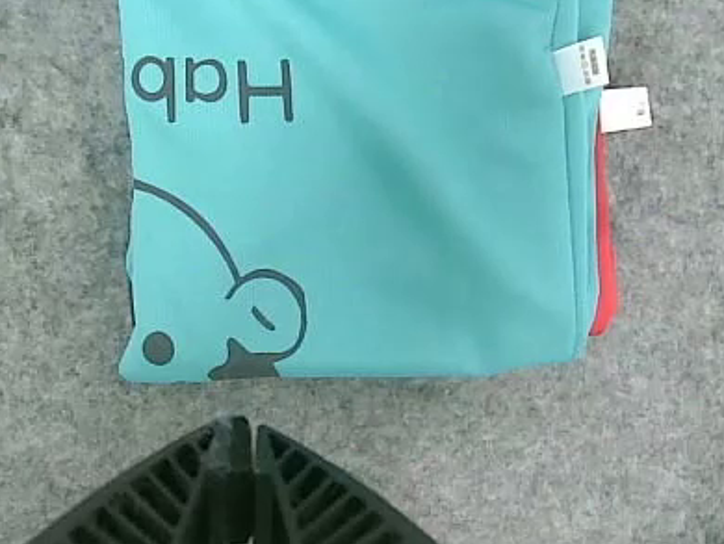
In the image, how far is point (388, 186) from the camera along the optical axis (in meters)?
0.256

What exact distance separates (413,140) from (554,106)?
42 millimetres

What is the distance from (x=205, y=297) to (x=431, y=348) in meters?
0.071

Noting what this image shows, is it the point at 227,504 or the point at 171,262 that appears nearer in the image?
the point at 227,504

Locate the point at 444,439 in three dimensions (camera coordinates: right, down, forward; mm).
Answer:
(29, 60, 302)

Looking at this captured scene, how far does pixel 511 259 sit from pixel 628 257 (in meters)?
0.086

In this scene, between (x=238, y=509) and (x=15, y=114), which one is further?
(x=15, y=114)

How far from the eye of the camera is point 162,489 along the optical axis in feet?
0.372

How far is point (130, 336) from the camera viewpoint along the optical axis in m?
0.250

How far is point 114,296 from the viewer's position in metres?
0.269

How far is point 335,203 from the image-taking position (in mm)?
256

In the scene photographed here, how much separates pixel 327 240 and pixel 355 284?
1.6 centimetres

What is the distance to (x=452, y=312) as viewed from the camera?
0.853 ft

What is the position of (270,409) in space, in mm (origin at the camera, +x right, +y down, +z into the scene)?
(-31, 47, 284)

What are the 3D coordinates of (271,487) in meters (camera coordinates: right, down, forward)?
(-0.013, 0.030, 0.117)

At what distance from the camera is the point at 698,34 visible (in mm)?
330

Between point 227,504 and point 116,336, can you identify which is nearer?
point 227,504

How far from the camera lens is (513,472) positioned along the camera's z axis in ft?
1.016

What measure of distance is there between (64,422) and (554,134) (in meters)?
0.177

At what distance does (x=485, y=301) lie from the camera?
259mm

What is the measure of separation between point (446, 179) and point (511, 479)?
0.120 metres
